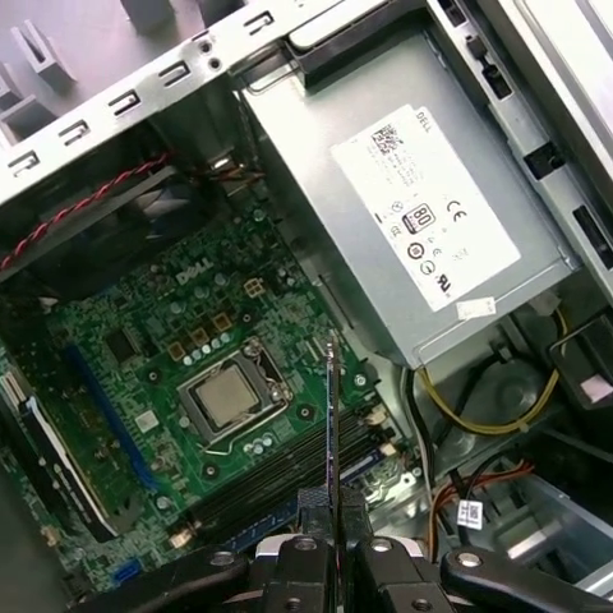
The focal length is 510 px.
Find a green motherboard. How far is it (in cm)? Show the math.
Pixel: (174, 386)
Endpoints: (2, 456), (325, 343)
Size in pixels = √((325 - 2)² + (456 - 343)²) = 342 px
Real size ≈ 23.2 cm
Distance from the camera = focal length × real size / size in pixels = 510 × 23.2 / 342 = 34.6 cm
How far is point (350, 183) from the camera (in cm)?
20.6
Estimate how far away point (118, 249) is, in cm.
25.4
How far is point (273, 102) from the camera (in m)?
0.206
